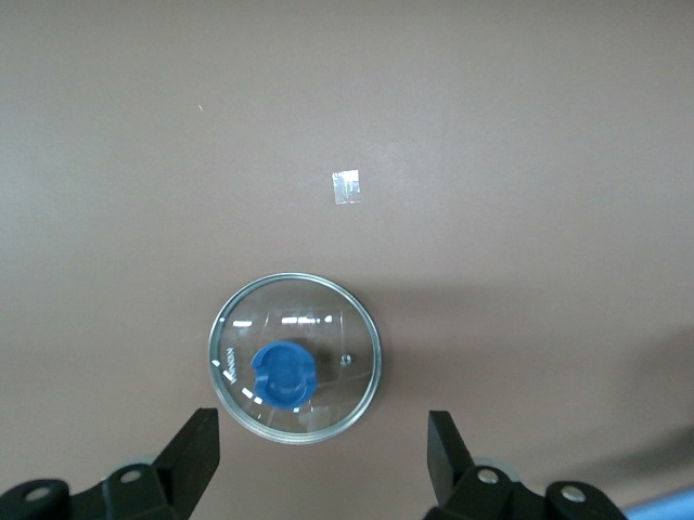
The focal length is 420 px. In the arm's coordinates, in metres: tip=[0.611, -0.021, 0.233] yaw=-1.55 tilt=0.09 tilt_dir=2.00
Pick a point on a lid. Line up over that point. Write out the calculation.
Lid: pixel (295, 346)
Where the gripper would land: (360, 298)
Offset right in the image ≈ -0.056 m
Offset up in the image ≈ -0.034 m
Image right, in the arm's axes = (cos(yaw), sin(yaw)) = (cos(-1.55), sin(-1.55)) = (0.021, -1.000)
Image up, in the arm's axes = (-sin(yaw), cos(yaw)) = (1.000, 0.021)
Move = offset right · image right + offset up · image up = -0.056 · (0.021, -1.000) + (-0.034) · (1.000, 0.021) = (-0.035, 0.055) m
Target = tip + move = (0.611, -0.021) + (-0.035, 0.055) = (0.576, 0.034) m
Length of the move = √((-0.035)² + 0.055²) = 0.065 m
Lined up already (within 0.02 m)? 0.065 ≥ 0.02, so no
